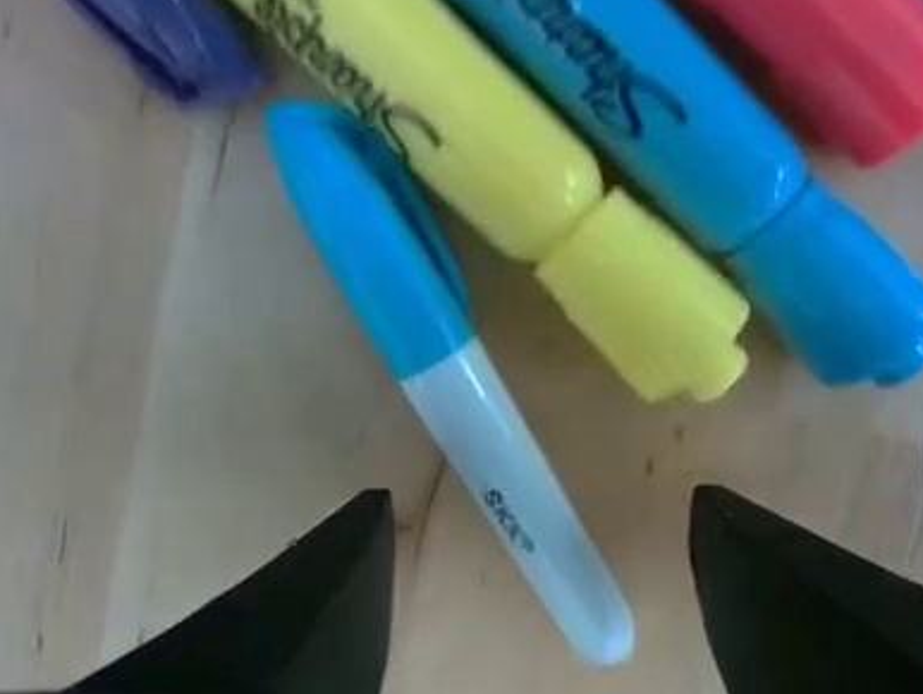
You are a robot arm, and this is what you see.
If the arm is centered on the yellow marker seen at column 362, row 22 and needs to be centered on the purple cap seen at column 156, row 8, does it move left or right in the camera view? left
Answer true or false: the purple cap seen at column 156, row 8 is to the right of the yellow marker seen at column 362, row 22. false
